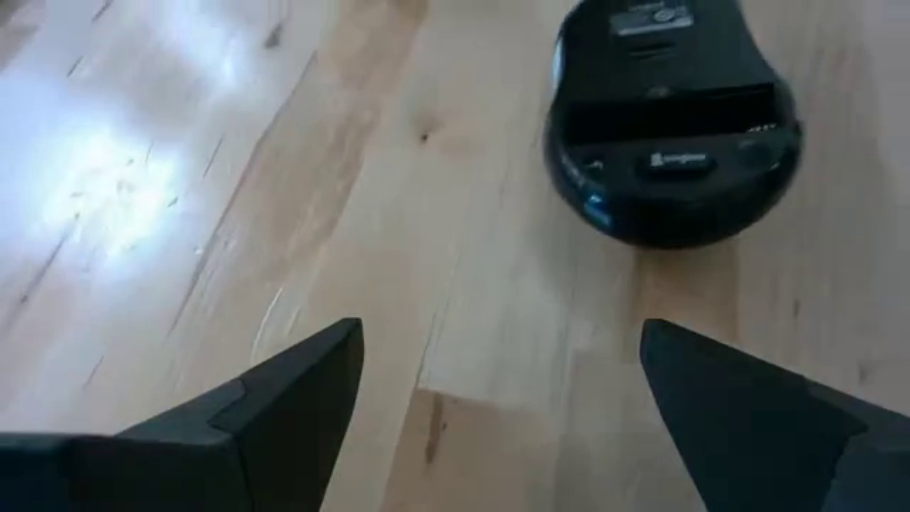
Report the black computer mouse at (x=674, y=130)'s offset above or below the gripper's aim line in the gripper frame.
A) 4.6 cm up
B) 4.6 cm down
A
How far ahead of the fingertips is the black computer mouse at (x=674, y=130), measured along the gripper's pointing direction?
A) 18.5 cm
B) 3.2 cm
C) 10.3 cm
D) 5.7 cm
B
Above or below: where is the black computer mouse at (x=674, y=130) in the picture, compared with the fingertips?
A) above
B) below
A
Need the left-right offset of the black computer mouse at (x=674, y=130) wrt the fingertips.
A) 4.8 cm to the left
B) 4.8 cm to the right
B
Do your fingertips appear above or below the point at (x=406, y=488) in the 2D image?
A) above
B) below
A
